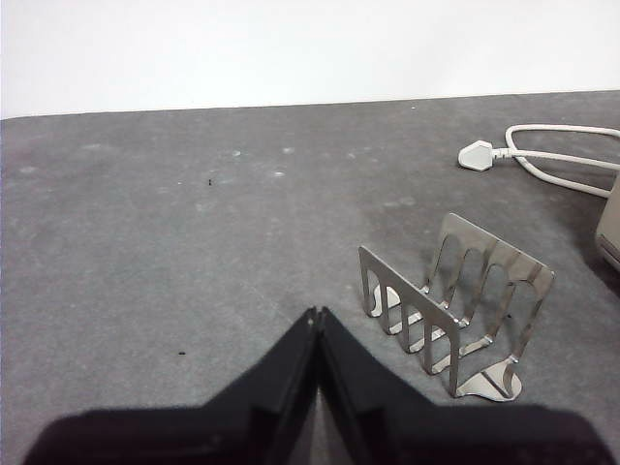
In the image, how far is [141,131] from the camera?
2.015 feet

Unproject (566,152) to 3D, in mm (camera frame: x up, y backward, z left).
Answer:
(101, -554, -312)

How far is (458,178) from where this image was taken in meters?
0.49

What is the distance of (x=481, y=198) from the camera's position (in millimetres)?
452

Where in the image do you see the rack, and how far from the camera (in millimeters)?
[455, 302], 317 millimeters

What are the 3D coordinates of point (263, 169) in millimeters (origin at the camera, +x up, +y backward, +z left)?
(75, -511, 62)

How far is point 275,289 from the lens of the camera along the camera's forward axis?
1.076 ft

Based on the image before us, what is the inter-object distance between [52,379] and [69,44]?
55.2cm

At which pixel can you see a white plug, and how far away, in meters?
[477,154], 0.505 meters

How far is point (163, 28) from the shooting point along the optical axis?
640 mm

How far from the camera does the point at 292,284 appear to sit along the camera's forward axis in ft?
1.09

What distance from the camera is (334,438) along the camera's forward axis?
0.10 meters

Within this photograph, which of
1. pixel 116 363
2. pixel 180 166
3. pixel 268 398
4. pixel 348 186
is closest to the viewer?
pixel 268 398

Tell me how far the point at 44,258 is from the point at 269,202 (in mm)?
199

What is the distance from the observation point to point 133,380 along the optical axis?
0.26 meters

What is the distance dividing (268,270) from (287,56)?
45.5 centimetres

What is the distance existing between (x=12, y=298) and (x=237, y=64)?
48.5cm

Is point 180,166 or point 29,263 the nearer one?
point 29,263

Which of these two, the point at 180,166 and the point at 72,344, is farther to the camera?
the point at 180,166
